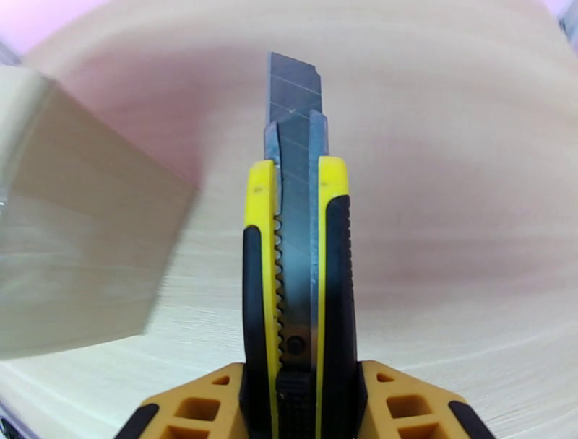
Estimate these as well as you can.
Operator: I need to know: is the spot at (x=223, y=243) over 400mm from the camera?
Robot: No
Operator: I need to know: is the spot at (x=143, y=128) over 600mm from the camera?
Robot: No
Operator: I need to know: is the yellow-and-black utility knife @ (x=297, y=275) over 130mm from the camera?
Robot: No
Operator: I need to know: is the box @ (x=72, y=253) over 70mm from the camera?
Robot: Yes
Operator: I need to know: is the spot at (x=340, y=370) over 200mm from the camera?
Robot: No
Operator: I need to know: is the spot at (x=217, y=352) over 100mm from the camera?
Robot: Yes
